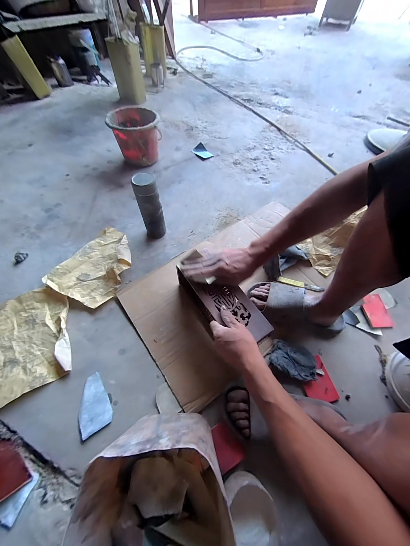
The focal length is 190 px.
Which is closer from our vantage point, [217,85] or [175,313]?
[175,313]

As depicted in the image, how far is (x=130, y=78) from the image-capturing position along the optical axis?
1.12 meters

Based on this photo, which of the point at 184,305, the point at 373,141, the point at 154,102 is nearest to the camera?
the point at 184,305

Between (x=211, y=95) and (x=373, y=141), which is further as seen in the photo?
(x=211, y=95)

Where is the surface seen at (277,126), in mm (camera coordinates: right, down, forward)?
(436, -887, 1136)

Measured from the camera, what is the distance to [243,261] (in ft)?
1.37

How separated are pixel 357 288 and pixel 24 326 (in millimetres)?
806

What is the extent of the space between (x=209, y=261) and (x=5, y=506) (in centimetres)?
61.3

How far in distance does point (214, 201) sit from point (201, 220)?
0.13 m

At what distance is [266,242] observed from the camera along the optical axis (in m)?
0.41

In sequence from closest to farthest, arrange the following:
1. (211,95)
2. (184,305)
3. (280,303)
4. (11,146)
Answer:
(280,303)
(184,305)
(11,146)
(211,95)

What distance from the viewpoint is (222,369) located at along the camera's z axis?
47.2 centimetres

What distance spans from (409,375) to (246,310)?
38.9cm

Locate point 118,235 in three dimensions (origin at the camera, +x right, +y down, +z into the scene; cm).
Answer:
(-30.9, -13.3, 67.1)

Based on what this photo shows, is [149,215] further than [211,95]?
No

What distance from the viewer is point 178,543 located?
0.28 metres

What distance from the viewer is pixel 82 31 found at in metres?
1.26

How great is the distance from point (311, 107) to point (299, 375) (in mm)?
1711

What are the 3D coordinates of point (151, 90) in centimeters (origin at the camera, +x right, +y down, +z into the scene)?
(-36.8, -126.8, 130.5)

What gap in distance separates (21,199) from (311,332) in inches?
44.94

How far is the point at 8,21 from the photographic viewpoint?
41.21 inches

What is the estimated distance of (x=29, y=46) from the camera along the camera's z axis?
1.16 meters

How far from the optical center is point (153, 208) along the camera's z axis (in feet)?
1.87
